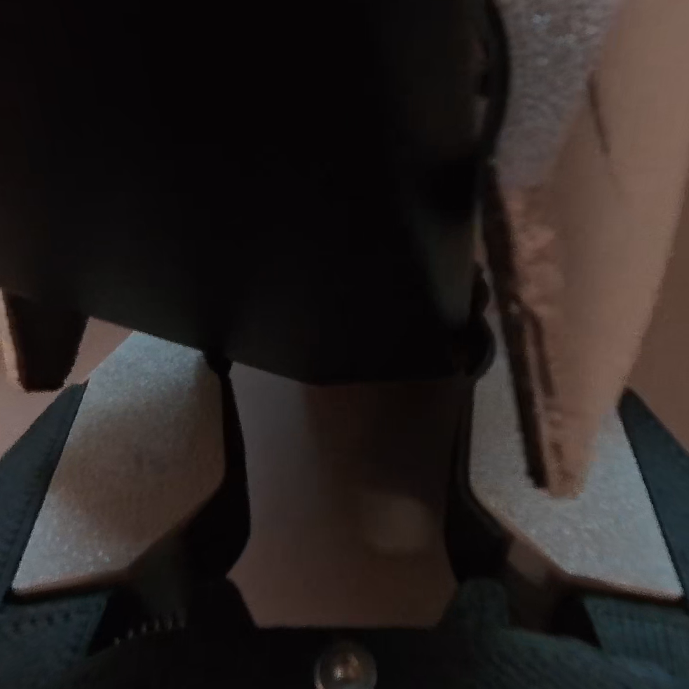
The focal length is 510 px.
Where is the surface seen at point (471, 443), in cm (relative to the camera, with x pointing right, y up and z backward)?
(2.0, -1.5, -8.0)

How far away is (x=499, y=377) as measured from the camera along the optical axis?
0.094 meters

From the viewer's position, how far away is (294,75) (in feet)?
0.139

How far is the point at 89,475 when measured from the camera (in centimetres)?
7.6

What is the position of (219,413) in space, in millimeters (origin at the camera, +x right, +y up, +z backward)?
(-21, -11, -86)

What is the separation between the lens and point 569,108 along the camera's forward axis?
0.127ft

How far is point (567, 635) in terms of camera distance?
66 mm

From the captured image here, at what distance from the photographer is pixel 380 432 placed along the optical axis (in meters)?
0.150

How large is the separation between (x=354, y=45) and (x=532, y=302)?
2.6 cm

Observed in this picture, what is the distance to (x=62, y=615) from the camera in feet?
0.198

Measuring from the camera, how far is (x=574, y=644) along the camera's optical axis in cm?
5.3

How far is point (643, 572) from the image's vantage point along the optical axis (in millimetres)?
63

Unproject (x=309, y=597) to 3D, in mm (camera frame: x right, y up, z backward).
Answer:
(-10, -69, -145)
